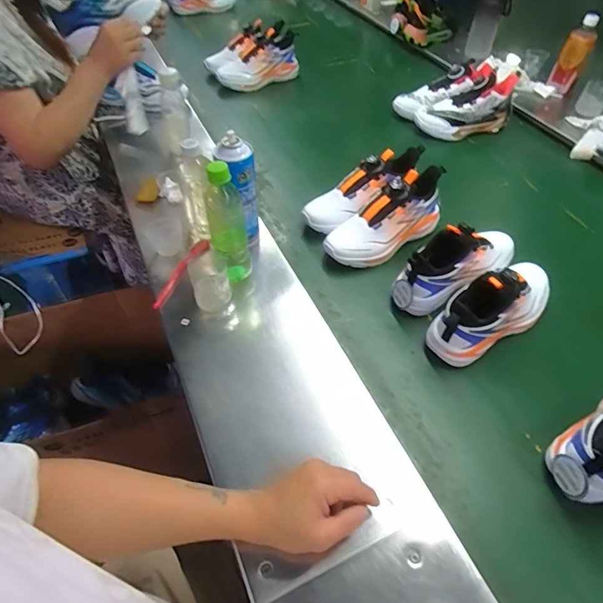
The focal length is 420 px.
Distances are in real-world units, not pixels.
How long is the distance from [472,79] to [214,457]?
106.6cm

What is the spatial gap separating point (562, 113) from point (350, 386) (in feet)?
3.47

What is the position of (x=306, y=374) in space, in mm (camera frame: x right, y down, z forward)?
(8, 110, 634)

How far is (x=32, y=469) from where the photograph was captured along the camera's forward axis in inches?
15.22

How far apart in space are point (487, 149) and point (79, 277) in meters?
1.37

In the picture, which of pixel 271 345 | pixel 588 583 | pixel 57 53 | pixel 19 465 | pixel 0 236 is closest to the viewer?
pixel 19 465

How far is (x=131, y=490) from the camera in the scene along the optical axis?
0.43 metres

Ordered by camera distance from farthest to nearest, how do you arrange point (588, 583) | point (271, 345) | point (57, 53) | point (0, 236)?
point (0, 236) → point (57, 53) → point (271, 345) → point (588, 583)

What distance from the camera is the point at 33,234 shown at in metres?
1.05

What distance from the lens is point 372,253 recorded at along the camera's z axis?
77.9 centimetres

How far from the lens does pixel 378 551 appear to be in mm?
478

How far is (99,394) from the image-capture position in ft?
4.02

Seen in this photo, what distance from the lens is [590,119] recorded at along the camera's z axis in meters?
1.06

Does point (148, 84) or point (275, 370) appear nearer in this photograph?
point (275, 370)

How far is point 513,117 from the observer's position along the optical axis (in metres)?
1.09

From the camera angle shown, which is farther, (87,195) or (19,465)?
(87,195)

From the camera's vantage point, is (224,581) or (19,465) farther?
(224,581)

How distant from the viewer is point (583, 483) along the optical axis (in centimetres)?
49.9

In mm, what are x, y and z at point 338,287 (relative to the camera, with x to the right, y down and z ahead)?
(68, -26, 772)

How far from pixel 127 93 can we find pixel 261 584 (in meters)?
0.93

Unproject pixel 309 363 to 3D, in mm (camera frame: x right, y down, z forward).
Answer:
(13, 95, 650)

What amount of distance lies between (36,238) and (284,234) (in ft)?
2.10

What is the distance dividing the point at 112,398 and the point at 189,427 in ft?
1.55
